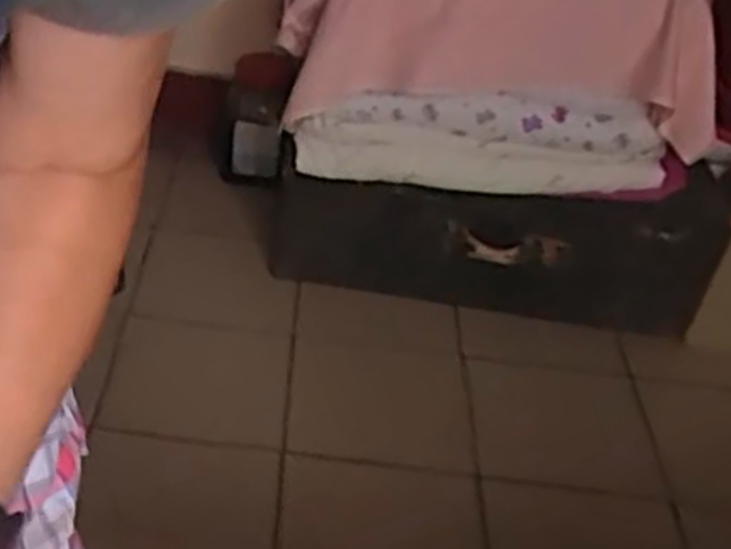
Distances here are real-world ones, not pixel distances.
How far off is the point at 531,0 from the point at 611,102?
187 millimetres

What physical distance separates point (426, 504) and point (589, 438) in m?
0.31

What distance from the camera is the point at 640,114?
1.52m

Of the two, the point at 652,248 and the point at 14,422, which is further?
the point at 652,248

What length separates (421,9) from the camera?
4.919ft

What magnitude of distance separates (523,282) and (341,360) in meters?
0.33

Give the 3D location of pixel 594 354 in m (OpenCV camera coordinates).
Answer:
(0.373, 0.135, 1.681)

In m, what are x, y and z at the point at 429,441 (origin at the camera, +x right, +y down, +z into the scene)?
(0.098, 0.259, 1.546)

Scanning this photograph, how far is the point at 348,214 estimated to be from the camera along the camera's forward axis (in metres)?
1.68

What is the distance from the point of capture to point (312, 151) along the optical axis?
1.57m

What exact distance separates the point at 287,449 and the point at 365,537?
0.577 feet

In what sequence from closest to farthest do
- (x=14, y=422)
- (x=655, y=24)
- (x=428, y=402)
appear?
(x=14, y=422)
(x=655, y=24)
(x=428, y=402)

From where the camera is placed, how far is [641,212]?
1.66 m

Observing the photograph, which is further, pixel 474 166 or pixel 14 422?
pixel 474 166

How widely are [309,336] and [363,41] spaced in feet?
1.60

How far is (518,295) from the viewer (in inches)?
67.23

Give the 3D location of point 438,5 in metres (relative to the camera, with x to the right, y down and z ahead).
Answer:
(0.102, -0.388, 1.495)

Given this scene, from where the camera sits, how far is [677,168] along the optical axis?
155.7cm

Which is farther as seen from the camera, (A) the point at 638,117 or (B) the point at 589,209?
(B) the point at 589,209

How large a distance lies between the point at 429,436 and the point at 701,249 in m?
0.54

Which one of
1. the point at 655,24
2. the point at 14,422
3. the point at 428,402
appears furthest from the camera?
the point at 428,402

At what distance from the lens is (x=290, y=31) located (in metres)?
1.56

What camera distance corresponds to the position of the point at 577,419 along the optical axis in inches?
63.81
